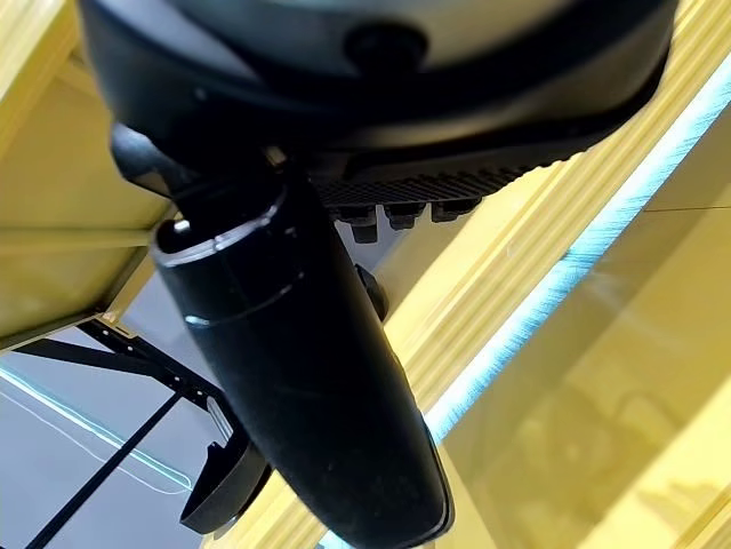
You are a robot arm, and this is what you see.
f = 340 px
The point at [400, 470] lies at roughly 2.7 in from the camera.
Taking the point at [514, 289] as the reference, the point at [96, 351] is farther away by 17.2 in.
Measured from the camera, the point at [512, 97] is 1.9 in away.
